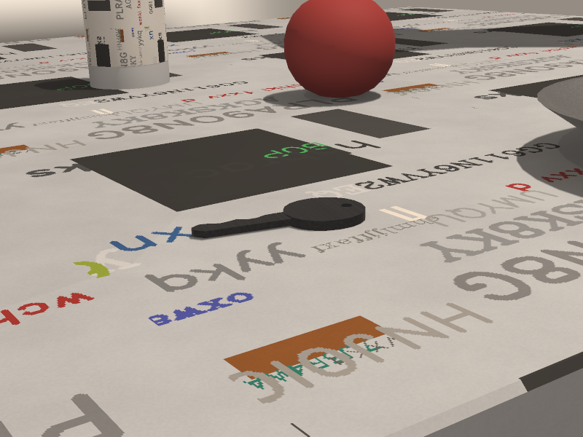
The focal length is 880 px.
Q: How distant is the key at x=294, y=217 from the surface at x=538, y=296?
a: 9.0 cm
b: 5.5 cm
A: a
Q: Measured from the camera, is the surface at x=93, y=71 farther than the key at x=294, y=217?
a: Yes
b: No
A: a
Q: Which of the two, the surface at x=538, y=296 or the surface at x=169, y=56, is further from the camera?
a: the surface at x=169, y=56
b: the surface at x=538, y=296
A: a
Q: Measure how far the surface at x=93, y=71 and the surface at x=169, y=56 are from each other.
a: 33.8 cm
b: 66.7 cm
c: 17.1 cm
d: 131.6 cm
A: c
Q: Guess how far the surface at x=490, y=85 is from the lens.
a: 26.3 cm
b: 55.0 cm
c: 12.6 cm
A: b
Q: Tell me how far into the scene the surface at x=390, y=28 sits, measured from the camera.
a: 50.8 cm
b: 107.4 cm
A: a
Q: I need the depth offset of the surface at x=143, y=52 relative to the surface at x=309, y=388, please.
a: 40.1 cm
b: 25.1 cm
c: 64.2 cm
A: a
